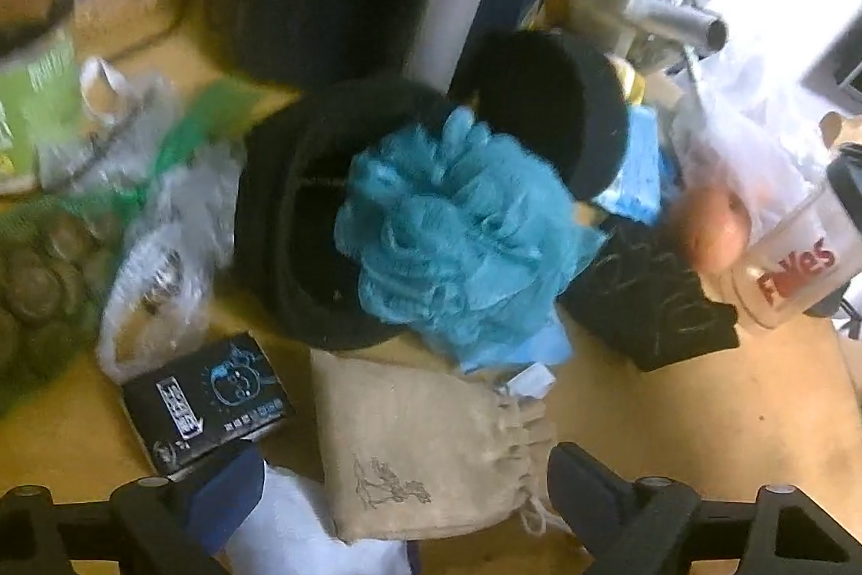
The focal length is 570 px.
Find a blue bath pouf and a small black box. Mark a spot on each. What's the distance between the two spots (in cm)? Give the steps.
Blue bath pouf: at (457, 231), depth ≈ 25.5 cm
Small black box: at (208, 408), depth ≈ 24.6 cm
Gap in the image plane ≈ 13.9 cm
Depth gap = 25.5 − 24.6 = 0.9 cm
Straight-line distance = √(gap in the image plane² + depth gap²) = √(13.9² + 0.9²) = 13.9 cm
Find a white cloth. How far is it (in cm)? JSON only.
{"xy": [304, 538], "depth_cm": 21.3}
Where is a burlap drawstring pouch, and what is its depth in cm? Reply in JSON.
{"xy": [419, 454], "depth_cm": 25.0}
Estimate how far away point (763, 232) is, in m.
0.416
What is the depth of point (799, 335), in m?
0.475
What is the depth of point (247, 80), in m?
0.388
